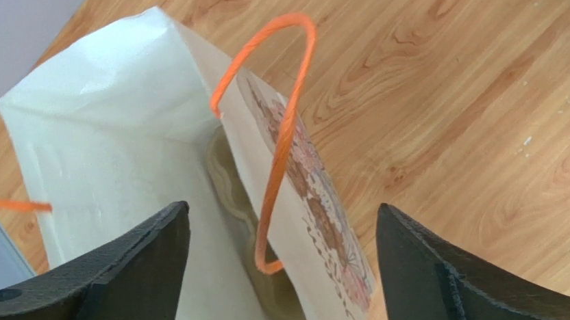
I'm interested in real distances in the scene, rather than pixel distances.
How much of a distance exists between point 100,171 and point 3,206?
0.36 meters

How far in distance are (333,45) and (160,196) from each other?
0.793ft

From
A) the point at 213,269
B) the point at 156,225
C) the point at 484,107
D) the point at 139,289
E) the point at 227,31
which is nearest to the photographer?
the point at 139,289

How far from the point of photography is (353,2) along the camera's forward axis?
0.47m

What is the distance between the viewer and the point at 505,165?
1.370ft

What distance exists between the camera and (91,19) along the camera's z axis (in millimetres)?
562

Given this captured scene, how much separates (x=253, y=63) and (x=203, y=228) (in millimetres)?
196

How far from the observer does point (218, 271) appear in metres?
0.40

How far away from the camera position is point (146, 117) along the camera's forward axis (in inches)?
13.23

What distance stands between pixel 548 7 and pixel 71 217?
438 millimetres

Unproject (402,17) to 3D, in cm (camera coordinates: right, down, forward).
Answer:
(11.9, -14.5, 45.1)

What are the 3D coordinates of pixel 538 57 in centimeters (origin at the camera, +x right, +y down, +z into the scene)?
(23.6, -9.6, 41.3)

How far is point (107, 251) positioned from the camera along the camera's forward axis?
99mm

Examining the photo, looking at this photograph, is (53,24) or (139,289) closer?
(139,289)

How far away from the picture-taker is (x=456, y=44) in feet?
1.43

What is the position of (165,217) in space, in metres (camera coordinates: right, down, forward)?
(-0.034, 0.016, 0.126)

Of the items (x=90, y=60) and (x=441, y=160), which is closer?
(x=90, y=60)

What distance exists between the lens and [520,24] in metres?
0.42

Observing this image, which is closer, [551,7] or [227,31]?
[551,7]

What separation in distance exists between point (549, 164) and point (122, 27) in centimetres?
37.9

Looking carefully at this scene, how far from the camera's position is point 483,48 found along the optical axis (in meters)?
0.43

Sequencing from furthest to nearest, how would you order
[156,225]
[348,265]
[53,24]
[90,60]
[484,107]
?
[53,24] → [484,107] → [348,265] → [90,60] → [156,225]

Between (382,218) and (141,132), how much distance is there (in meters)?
0.27
